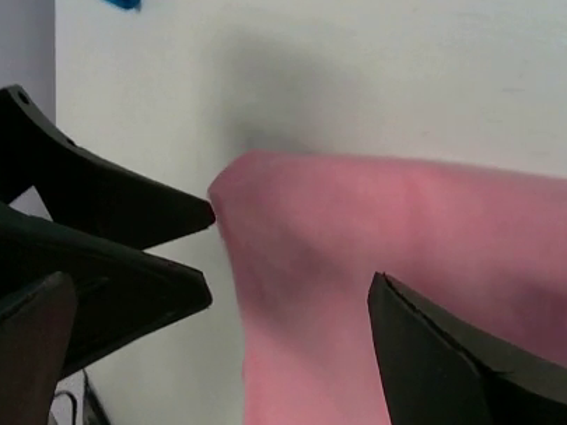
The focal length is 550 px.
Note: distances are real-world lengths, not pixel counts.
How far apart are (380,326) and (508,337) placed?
0.246ft

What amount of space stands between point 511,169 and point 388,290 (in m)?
0.103

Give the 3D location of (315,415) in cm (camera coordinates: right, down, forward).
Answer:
(1.6, 10.2, 27.2)

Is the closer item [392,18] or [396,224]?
[396,224]

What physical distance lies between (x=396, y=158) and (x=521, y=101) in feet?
0.201

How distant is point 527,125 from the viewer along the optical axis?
0.667 ft

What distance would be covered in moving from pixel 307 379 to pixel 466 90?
0.503 ft

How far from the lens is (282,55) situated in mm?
310

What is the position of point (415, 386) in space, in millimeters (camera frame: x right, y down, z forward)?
(26, 35, 112)

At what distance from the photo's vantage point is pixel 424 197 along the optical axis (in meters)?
0.211

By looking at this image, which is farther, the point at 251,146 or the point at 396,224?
the point at 251,146

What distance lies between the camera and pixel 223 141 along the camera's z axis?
0.369 metres

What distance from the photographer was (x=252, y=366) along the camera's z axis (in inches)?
12.39

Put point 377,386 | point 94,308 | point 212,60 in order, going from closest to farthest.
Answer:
point 94,308
point 377,386
point 212,60

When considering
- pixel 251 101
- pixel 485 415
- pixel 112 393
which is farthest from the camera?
pixel 112 393

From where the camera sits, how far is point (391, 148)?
0.254m

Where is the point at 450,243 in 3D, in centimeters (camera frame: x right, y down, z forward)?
(6.1, 1.2, 20.8)

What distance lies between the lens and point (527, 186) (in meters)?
0.195

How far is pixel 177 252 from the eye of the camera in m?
0.444

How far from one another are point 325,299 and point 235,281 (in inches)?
2.84

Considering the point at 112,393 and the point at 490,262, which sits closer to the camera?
the point at 490,262

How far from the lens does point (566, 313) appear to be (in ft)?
0.584

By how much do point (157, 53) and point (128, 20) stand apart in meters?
0.065
